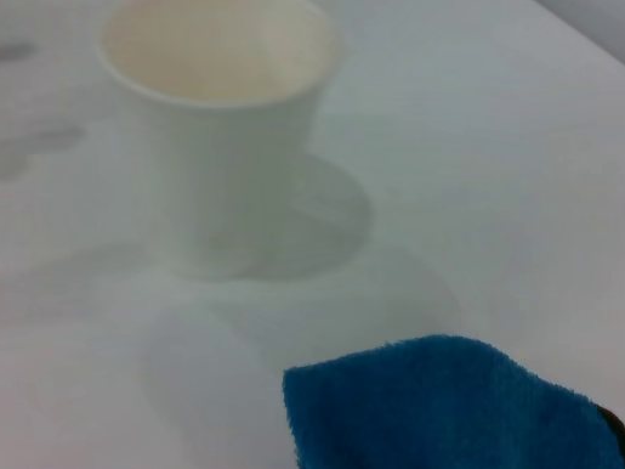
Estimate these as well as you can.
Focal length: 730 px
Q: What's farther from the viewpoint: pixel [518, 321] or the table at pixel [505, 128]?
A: the table at pixel [505, 128]
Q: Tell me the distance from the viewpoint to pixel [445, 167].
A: 32.5 centimeters
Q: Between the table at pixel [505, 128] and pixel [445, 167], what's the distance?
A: 4.7 centimeters
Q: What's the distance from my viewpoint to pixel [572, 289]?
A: 28.2 centimeters
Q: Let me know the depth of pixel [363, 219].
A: 29.5 centimeters
